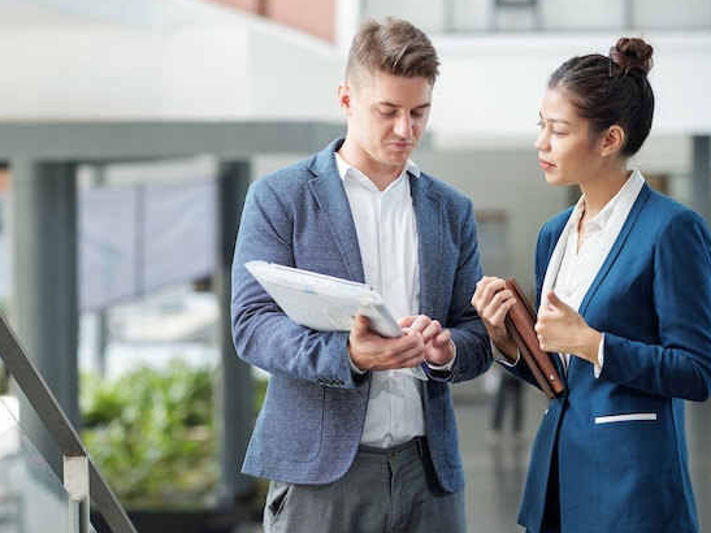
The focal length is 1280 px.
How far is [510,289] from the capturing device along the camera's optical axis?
2.45m

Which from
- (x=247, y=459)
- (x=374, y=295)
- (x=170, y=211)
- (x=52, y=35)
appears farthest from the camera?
(x=170, y=211)

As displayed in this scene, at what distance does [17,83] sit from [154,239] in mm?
5394

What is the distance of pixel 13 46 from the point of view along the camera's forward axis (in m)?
8.06

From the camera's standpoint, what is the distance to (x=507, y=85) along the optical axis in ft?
31.8

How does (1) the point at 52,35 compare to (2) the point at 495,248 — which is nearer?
(1) the point at 52,35

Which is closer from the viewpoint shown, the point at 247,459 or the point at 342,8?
the point at 247,459

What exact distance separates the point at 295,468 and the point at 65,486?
0.57 m

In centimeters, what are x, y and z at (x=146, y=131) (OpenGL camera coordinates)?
(-127, 82, -778)

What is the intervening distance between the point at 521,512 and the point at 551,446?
194 mm

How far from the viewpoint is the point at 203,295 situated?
1743 cm

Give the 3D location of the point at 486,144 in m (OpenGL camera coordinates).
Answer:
(1.21, 1.12, -11.86)

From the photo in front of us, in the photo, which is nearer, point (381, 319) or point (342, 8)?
point (381, 319)

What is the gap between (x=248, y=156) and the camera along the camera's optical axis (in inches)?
303

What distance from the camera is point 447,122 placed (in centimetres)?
980

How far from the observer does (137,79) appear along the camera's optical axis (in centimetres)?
796

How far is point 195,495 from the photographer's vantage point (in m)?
11.8

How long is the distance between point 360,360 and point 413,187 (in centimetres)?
48

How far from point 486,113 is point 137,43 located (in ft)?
9.75

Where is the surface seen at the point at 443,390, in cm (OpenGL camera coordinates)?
(18, -25, -264)

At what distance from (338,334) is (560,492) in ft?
1.73

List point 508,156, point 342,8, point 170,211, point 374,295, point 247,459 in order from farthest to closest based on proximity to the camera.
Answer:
point 170,211
point 508,156
point 342,8
point 247,459
point 374,295

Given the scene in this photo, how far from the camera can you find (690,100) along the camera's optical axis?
966 cm
